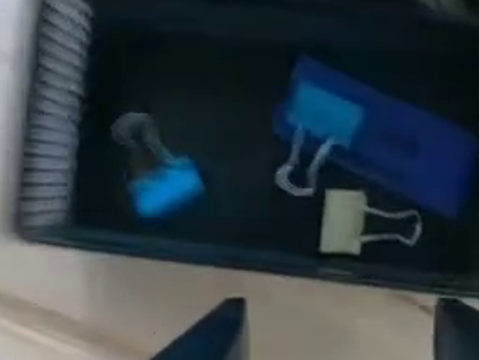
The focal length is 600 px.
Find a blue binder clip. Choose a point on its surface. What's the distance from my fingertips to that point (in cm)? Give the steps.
Where the fingertips would meet: at (356, 328), depth ≈ 10.9 cm
Blue binder clip: at (329, 116), depth ≈ 14.8 cm
Forward = object depth − fingertip depth = 14.8 − 10.9 = 3.9 cm
Right of the fingertips ≈ -0.3 cm
Down from the fingertips ≈ -4.6 cm
Distance = √(forward² + right² + down²) = √(3.9² + (-0.3)² + (-4.6)²) = 6.0 cm
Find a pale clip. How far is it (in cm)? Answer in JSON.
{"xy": [361, 225], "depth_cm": 15.4}
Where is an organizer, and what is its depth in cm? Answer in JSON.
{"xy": [284, 134], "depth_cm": 15.1}
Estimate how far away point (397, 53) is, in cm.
14.7
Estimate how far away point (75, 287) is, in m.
0.159
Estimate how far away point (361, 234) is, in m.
0.154
